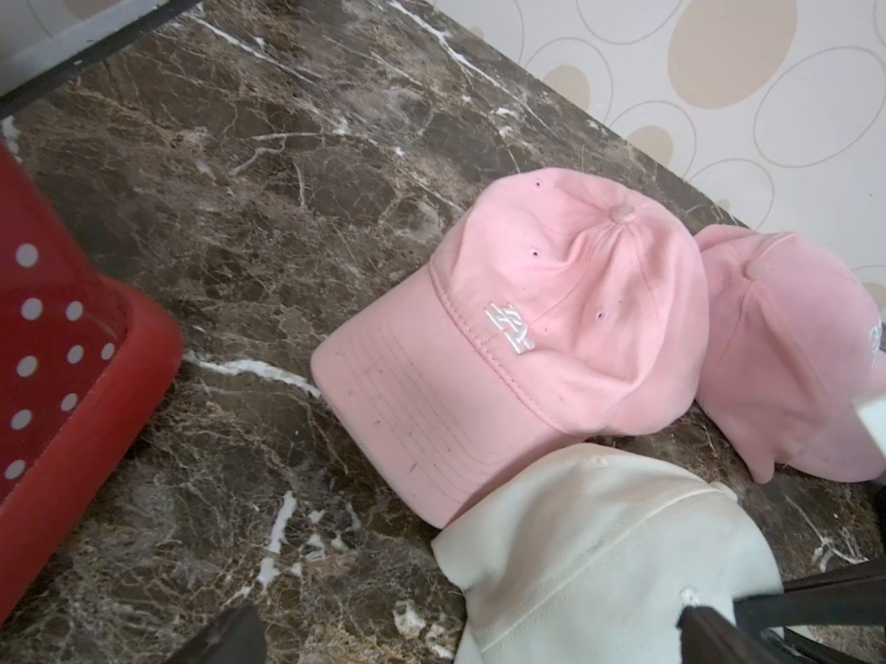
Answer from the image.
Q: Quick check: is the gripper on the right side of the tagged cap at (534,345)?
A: Nope
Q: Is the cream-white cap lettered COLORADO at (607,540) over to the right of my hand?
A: Yep
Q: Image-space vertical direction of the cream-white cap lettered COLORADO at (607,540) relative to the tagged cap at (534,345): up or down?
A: Down
